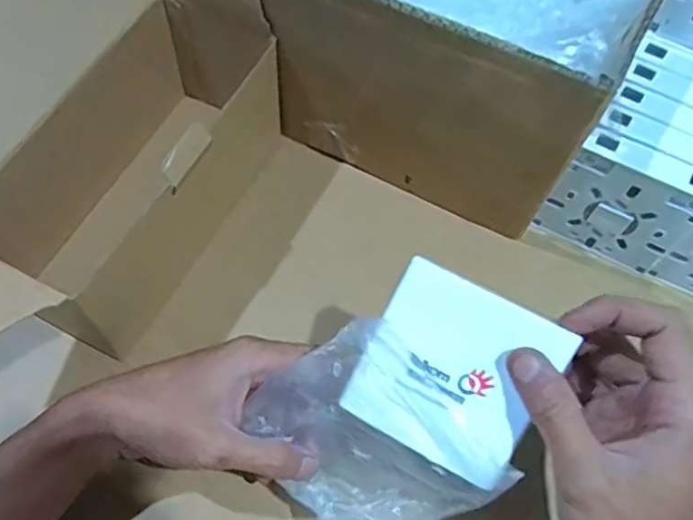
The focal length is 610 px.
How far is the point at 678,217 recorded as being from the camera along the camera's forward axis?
15.98 inches

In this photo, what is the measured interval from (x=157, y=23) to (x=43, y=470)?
302 mm

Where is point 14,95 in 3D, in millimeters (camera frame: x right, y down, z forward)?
(-222, -109, 407)

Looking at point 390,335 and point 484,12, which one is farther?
point 484,12

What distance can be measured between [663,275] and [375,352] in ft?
0.829

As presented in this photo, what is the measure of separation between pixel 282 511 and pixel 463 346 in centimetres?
15.4

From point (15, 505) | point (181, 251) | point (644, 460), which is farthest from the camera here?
point (181, 251)

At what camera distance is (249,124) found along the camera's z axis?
0.464m

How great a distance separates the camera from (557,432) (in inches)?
10.53

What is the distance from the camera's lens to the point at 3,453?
0.962ft

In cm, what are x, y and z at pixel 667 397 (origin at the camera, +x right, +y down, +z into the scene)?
(13.7, 6.0, 27.3)

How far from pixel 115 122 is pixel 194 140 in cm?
10.4

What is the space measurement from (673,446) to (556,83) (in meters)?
0.186

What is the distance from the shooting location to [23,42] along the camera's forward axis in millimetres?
394

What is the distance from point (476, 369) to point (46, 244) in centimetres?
30.2

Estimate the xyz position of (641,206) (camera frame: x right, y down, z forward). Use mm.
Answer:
(184, -31, 413)

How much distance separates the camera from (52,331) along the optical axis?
1.303 ft

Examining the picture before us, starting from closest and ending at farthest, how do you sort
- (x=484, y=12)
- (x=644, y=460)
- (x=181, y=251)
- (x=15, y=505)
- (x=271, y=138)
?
1. (x=644, y=460)
2. (x=15, y=505)
3. (x=484, y=12)
4. (x=181, y=251)
5. (x=271, y=138)

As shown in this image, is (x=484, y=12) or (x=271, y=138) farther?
(x=271, y=138)

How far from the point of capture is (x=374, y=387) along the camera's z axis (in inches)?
11.98

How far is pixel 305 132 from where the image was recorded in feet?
1.567

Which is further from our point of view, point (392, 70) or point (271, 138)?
point (271, 138)

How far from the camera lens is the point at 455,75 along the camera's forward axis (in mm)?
365
